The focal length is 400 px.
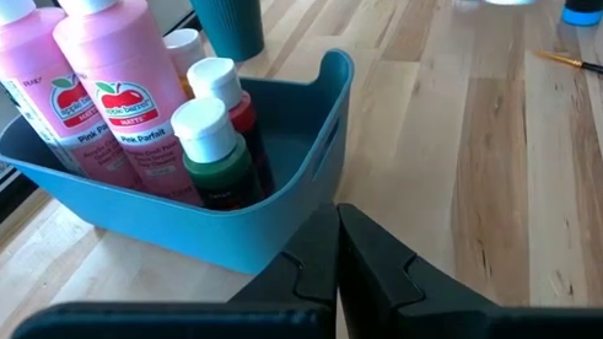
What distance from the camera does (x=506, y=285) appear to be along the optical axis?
0.211 metres

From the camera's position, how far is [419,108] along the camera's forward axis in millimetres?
325

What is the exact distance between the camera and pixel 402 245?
0.259 feet

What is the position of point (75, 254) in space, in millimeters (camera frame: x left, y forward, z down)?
(154, 271, 58)

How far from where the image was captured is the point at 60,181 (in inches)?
8.53

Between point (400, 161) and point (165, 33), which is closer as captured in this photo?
point (400, 161)

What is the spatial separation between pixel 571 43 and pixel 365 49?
0.186m

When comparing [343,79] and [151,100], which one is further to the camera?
[343,79]

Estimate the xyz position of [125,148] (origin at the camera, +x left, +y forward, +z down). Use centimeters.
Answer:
(10.5, 23.7, -1.3)

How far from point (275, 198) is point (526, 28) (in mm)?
347

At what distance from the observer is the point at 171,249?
0.852 feet

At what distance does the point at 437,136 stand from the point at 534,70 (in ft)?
0.393

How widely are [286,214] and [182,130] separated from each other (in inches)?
2.47

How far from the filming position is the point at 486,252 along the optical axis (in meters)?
0.226

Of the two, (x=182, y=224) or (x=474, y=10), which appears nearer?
(x=182, y=224)

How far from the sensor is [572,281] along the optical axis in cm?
20.7

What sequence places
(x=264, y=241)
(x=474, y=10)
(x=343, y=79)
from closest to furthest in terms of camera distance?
(x=264, y=241)
(x=343, y=79)
(x=474, y=10)

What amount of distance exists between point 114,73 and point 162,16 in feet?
9.749

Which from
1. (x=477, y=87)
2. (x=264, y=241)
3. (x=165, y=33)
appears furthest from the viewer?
(x=165, y=33)

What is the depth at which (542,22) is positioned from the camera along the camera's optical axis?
15.21 inches

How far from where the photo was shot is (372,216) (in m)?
0.256

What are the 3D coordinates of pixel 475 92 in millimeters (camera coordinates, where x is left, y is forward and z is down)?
(-144, 327, -64)

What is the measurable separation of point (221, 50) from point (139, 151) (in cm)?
22.0
